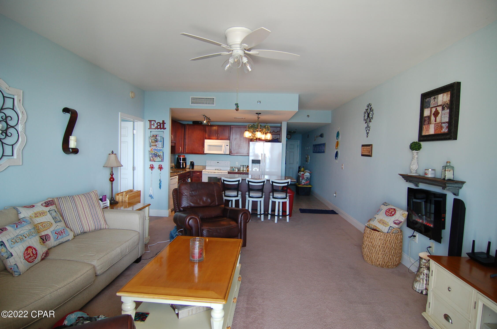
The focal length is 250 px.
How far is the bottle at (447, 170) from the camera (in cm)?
269.3
